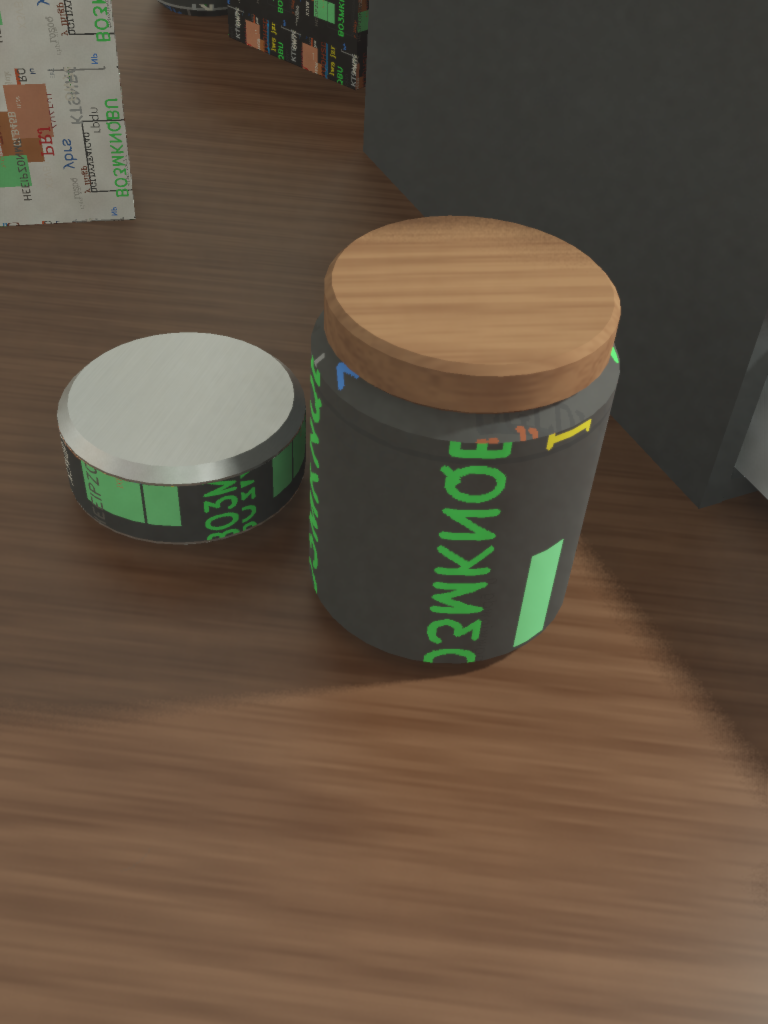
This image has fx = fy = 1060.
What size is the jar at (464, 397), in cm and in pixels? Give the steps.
Real span ≈ 13.2 cm
Edges: (460, 662), (467, 216)
Apparent span = √((467 − 460)² + (662 − 216)²) = 446 px
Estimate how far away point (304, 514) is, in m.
0.38
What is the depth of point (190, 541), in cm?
35.7
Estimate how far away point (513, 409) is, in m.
0.26
